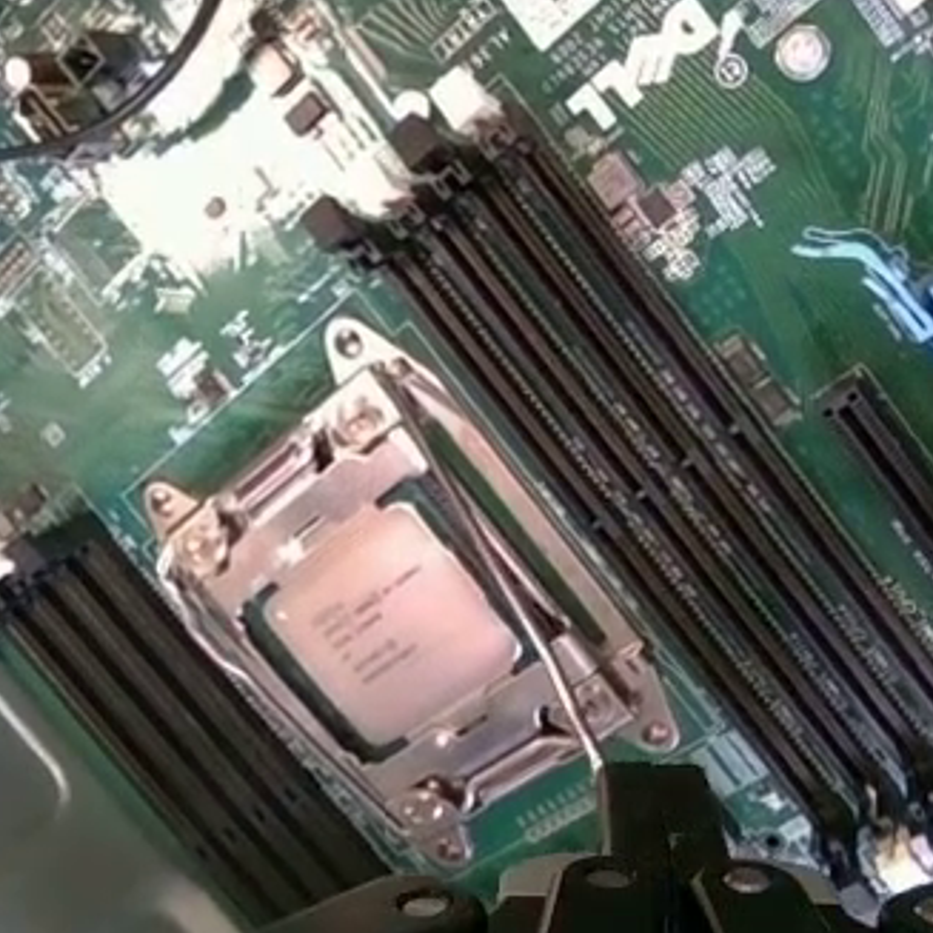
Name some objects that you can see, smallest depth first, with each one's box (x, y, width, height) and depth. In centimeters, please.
black PCIe slot: [379, 237, 520, 645], 20.2 cm
black RAM slot: [6, 514, 379, 410], 24.6 cm

